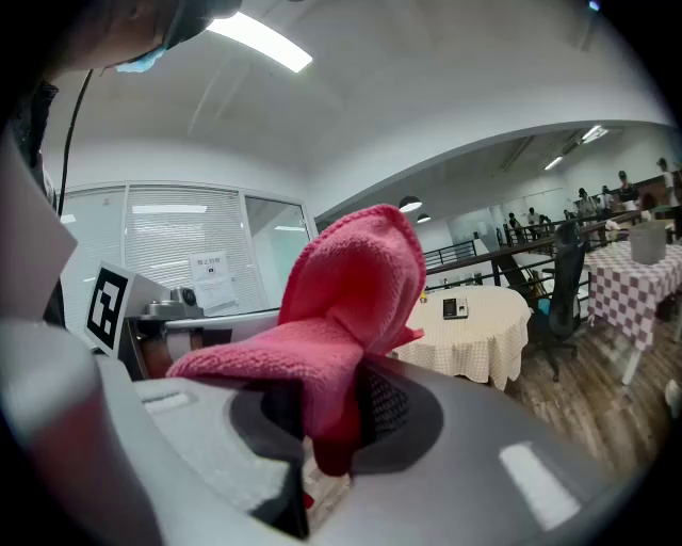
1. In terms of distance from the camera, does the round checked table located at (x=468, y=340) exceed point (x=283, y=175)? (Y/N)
N
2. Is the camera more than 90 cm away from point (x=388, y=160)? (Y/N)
Y
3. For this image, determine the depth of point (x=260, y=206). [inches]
76.4 in
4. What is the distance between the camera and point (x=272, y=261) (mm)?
1986 mm
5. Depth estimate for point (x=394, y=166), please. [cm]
186.3 cm
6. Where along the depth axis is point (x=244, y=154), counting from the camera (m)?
1.774 m
